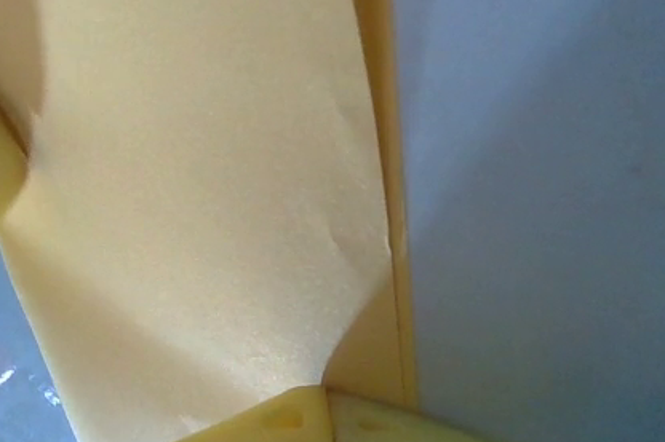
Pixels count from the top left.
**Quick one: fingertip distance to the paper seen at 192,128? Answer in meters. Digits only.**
0.048

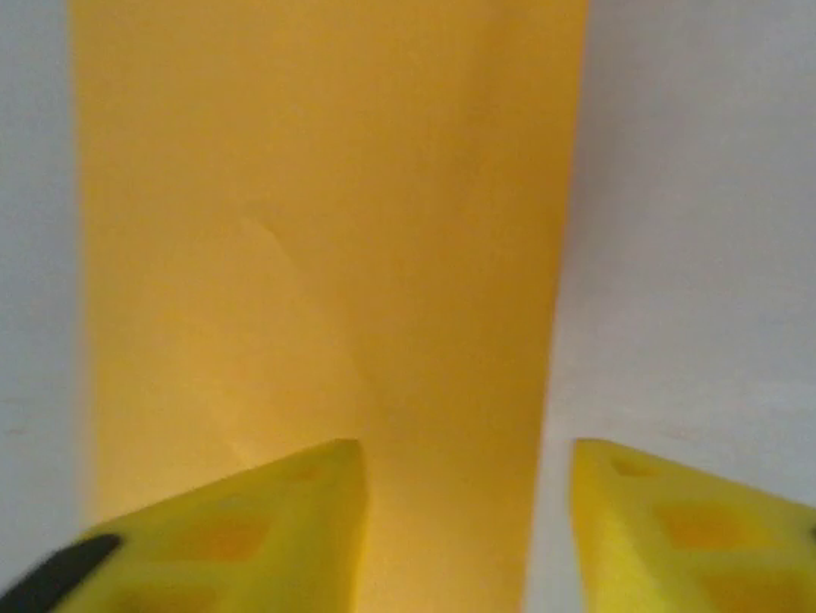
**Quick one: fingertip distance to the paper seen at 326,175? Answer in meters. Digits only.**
0.062

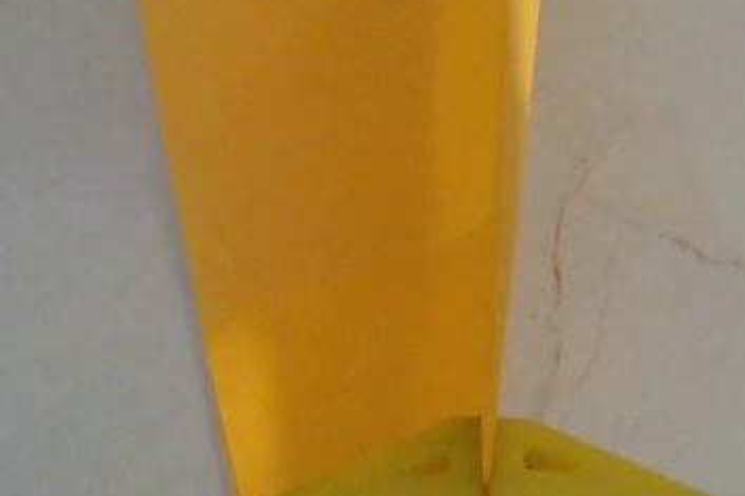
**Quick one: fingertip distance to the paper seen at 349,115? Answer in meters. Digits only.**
0.058

